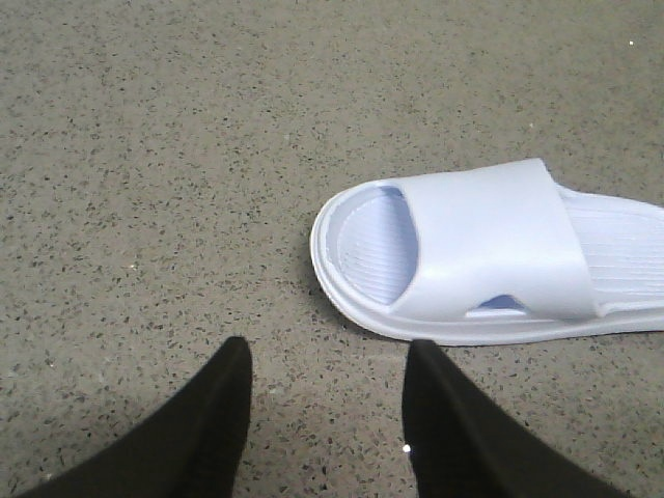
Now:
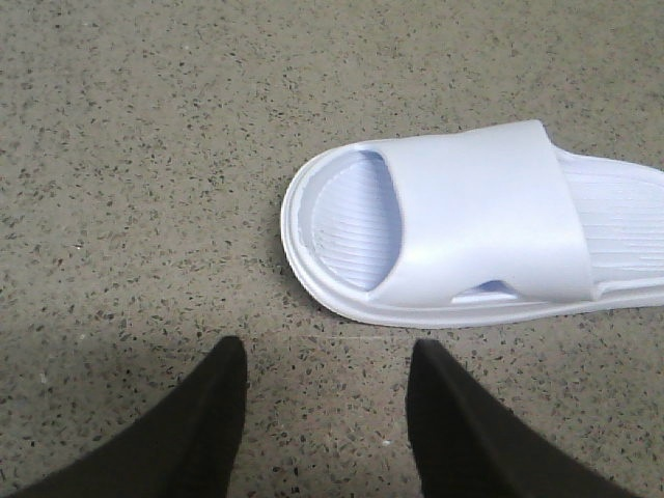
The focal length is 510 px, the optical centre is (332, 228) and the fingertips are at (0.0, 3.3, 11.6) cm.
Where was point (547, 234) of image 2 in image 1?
[550, 253]
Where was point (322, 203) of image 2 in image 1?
[347, 230]
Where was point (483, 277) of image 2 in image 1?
[494, 291]
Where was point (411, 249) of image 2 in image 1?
[427, 266]
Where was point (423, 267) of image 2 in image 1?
[438, 281]
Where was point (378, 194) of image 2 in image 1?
[397, 225]
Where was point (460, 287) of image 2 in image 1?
[472, 301]
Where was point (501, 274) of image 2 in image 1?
[510, 288]
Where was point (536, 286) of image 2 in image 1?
[543, 301]
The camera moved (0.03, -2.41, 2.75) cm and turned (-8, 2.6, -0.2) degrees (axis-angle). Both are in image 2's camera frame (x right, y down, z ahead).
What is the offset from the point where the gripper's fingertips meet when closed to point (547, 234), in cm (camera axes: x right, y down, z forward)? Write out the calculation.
Match in image 1: (550, 253)
Lens distortion: small
Without the rotation = (550, 253) rotated by (8, -2.6, 0.2) degrees = (524, 183)
Shift in y = 183 − 234 = -51 px
Pixels from centre = 183 − 228 = -45 px
Depth = (focal length × move down − pixels from centre × move ahead) / shift = (510 × (-2.41) − (-45) × 2.75) / (-51) = (-1229.1 − (-123.75)) / (-51) = -1105.35 / (-51) = 21.7 cm
Right of the camera = (x − centre x) × depth / focal length = (547 − 332) × 21.7 / 510 = 9.1 cm
Down from the camera = (y − centre y) × depth / focal length = (234 − 228) × 21.7 / 510 = 0.3 cm
Offset = (right, down, depth) − fingertips = (9.1, 0.3, 21.7) − (0.0, 3.3, 11.6) = (9.1, -3.0, 10.1) cm
Between the fingers? no
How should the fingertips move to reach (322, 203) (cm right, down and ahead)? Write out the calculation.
Match in image 1: (347, 230)
Lens distortion: small
Without the rotation = (347, 230) rotated by (8, -2.6, 0.2) degrees = (324, 158)
Shift in y = 158 − 203 = -45 px
Pixels from centre = 158 − 228 = -70 px
Depth = (focal length × move down − pixels from centre × move ahead) / shift = (510 × (-2.41) − (-70) × 2.75) / (-45) = (-1229.1 − (-192.5)) / (-45) = -1036.6 / (-45) = 23.0 cm
Right of the camera = (x − centre x) × depth / focal length = (322 − 332) × 23.0 / 510 = -0.5 cm
Down from the camera = (y − centre y) × depth / focal length = (203 − 228) × 23.0 / 510 = -1.1 cm
Offset = (right, down, depth) − fingertips = (-0.5, -1.1, 23.0) − (0.0, 3.3, 11.6) = (-0.5, -4.4, 11.4) cm
Between the fingers? no
